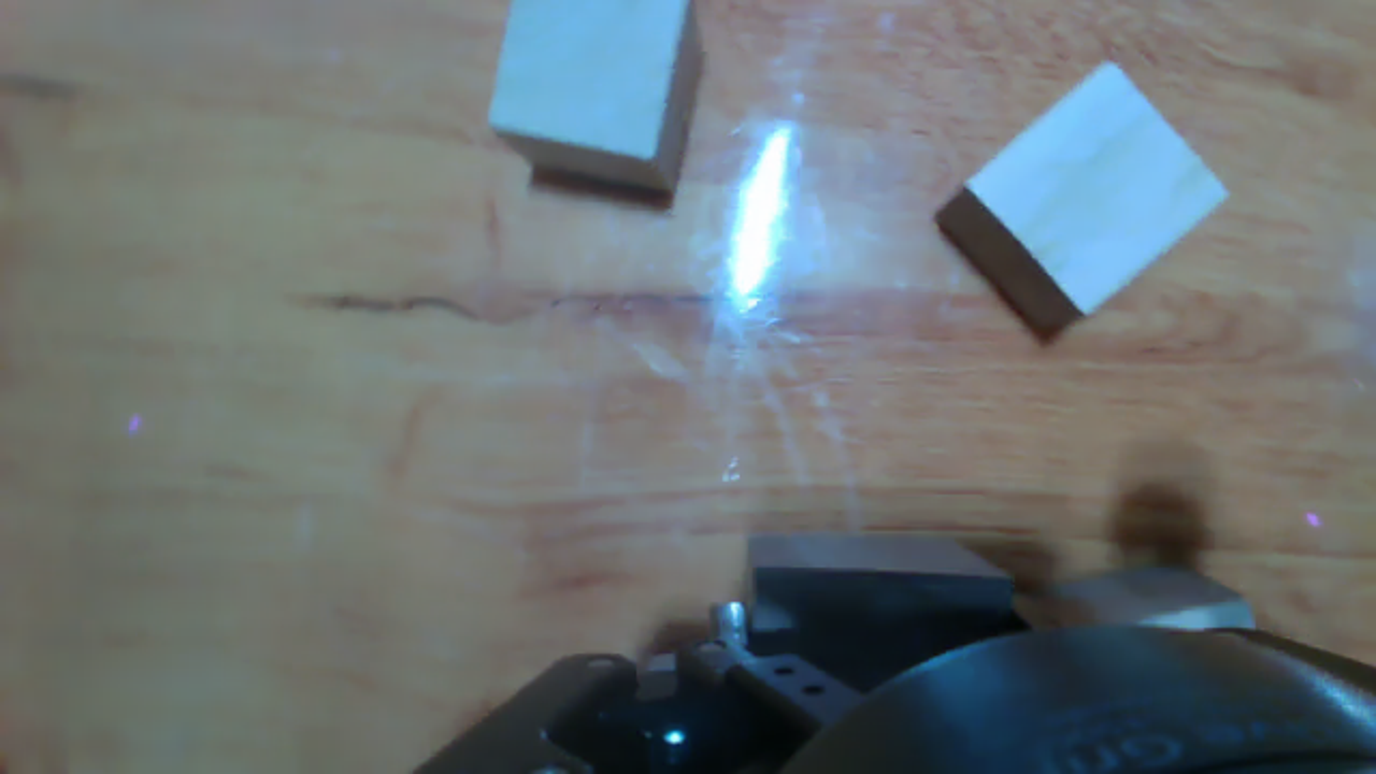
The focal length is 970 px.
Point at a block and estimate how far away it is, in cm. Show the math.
Pixel: (1097, 190)
Endpoints: (991, 282), (1169, 126)
Apparent size = √((1169 − 991)² + (282 − 126)²) = 237 px
True size ≈ 6.6 cm
Distance = focal length × true size / apparent size = 970 × 6.6 / 237 = 27.0 cm
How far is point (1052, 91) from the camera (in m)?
0.31
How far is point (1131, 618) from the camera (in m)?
0.26
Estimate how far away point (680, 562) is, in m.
0.32
